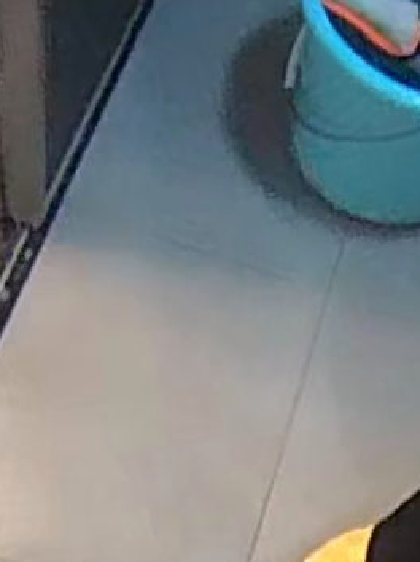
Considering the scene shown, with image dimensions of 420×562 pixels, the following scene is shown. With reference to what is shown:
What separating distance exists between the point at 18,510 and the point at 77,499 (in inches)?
2.33

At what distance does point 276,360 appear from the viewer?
118.7cm

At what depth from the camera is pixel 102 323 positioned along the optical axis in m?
1.188

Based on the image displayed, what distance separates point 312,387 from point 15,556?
35.3cm

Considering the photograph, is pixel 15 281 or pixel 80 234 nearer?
pixel 15 281

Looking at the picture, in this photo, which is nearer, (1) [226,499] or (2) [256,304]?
(1) [226,499]

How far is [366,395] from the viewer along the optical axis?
117.4 cm

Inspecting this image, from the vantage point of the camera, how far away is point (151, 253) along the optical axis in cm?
125.0

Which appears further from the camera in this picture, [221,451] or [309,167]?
[309,167]

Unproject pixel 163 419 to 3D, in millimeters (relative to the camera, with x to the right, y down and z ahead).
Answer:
(-49, 144, 1146)

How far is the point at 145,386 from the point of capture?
116.1 cm

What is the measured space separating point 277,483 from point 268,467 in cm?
1.9

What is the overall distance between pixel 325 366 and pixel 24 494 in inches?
13.60

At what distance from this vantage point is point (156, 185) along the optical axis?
137.9 centimetres

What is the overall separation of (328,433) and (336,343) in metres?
0.106

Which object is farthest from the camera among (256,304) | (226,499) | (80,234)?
(80,234)

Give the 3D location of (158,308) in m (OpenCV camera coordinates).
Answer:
(-0.058, 0.030, 1.211)

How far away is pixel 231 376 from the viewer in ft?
3.865

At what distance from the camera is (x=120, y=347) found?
1.178 metres

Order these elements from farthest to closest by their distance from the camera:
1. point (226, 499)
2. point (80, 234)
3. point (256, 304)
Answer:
1. point (80, 234)
2. point (256, 304)
3. point (226, 499)

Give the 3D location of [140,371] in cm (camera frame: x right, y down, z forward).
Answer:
(-7.4, 9.6, 116.9)

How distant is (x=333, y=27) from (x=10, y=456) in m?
0.546

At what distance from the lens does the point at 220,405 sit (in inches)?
45.70
